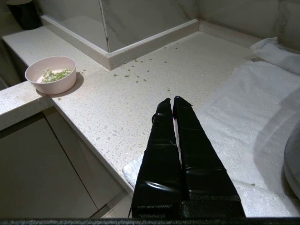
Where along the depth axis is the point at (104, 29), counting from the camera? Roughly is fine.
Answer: Its depth is about 53 cm.
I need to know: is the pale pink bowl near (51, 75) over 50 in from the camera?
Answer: no
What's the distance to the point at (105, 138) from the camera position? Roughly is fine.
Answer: Its depth is about 41 cm.
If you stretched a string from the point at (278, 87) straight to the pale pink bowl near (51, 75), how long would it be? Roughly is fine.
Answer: My estimate is 57 cm.
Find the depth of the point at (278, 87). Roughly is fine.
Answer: It's roughly 48 cm from the lens.
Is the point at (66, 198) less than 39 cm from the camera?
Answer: no
